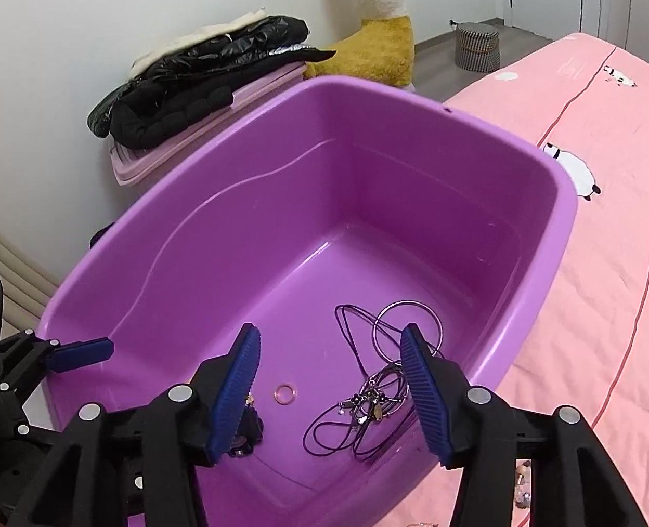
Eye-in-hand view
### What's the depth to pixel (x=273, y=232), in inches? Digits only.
12.9

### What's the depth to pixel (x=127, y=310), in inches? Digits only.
9.5

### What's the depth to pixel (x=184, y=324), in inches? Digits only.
11.8

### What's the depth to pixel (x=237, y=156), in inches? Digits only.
9.9

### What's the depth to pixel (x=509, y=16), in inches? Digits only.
68.2

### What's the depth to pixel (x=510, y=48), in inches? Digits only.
61.1

